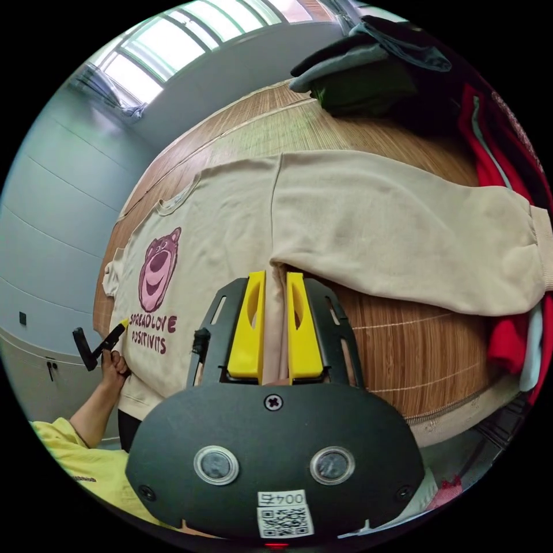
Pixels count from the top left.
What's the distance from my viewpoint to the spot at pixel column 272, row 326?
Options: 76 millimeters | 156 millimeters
156 millimeters
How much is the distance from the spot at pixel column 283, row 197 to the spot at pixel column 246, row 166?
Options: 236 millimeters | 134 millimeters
134 millimeters
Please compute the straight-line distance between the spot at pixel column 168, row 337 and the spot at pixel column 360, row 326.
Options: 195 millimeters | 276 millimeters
276 millimeters
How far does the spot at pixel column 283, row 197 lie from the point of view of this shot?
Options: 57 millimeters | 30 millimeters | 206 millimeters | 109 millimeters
206 millimeters
